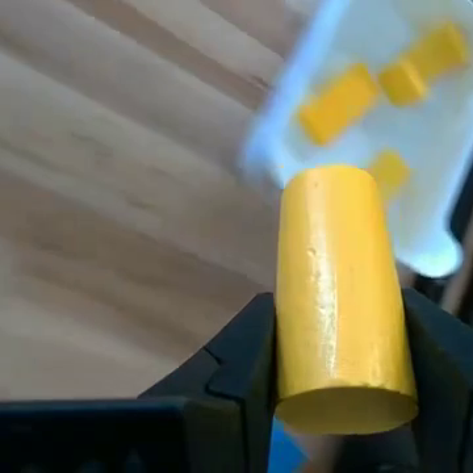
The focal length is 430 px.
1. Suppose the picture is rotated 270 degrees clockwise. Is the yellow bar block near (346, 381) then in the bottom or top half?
top
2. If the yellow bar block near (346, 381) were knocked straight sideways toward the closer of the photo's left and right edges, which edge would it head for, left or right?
right
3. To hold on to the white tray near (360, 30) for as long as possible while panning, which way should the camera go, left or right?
right
